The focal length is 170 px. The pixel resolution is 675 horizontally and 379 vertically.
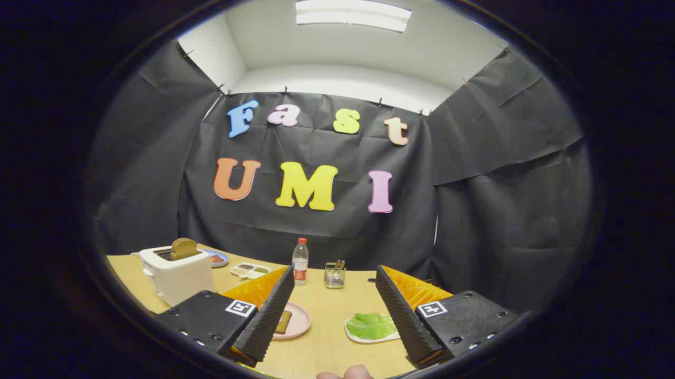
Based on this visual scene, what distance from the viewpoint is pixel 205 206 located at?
80.4 centimetres

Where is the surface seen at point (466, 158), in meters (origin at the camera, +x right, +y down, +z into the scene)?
(0.742, -0.230, 0.792)

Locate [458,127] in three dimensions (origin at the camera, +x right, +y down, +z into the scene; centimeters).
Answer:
(76.8, -49.2, 84.6)

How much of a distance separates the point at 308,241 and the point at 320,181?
420mm

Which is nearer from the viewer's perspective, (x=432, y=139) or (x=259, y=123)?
(x=259, y=123)

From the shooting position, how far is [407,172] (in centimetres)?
111.2

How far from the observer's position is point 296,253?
0.563 meters

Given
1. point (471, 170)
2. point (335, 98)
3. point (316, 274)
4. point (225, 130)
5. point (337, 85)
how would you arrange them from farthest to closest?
1. point (337, 85)
2. point (335, 98)
3. point (225, 130)
4. point (471, 170)
5. point (316, 274)

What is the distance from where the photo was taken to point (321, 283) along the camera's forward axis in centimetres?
58.5

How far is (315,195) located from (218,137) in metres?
0.866

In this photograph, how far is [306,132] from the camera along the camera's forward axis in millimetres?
1056

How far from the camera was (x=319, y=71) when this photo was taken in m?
1.354

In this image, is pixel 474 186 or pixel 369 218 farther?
pixel 369 218

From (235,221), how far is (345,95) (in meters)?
1.387

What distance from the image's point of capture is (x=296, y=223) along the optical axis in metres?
0.938

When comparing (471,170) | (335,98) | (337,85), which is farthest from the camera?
(337,85)

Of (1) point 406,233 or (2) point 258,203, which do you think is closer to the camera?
(2) point 258,203

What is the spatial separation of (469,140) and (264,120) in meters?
1.354

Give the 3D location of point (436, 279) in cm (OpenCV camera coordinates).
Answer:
(62.4, 66.5, 84.4)

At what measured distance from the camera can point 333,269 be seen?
1.886ft

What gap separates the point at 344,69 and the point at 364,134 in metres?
1.157

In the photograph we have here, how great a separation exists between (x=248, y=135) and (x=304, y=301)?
1.135 meters

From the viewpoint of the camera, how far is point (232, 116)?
94.0cm
